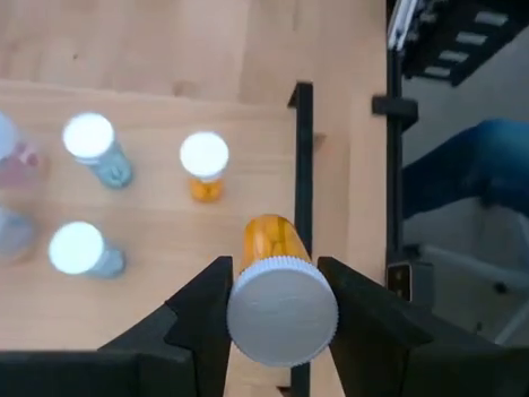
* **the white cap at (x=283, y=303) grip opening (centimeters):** 2.4
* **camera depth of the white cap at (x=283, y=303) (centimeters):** 7.9
